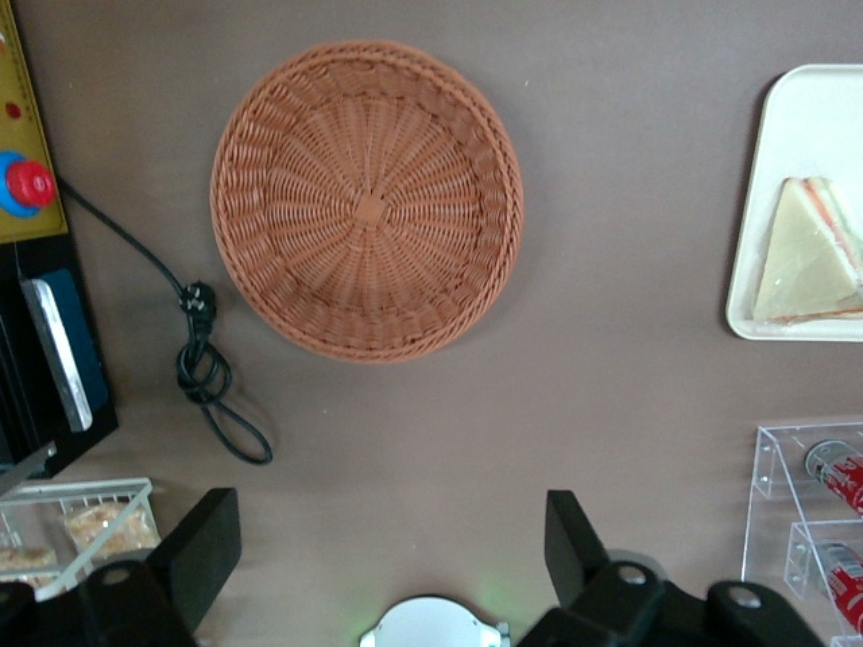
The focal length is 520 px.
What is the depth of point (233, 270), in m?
0.506
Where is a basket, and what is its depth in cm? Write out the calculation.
Pixel: (367, 185)
Opposite edges: (366, 42), (366, 361)
Span in the image = 361 - 42 = 319 px
Actual span ≈ 28.9 cm
Distance from the camera = focal length · actual span / span in the image = 520 · 28.9 / 319 = 47.1 cm
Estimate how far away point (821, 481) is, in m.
0.581
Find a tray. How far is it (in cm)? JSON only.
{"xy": [811, 135], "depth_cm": 50.0}
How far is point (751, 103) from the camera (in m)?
0.495
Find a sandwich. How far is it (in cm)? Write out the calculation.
Pixel: (813, 266)
Opposite edges: (808, 178), (808, 318)
Span in the image = 318 - 178 = 140 px
Actual span ≈ 13.9 cm
Distance from the camera = focal length · actual span / span in the image = 520 · 13.9 / 140 = 51.6 cm
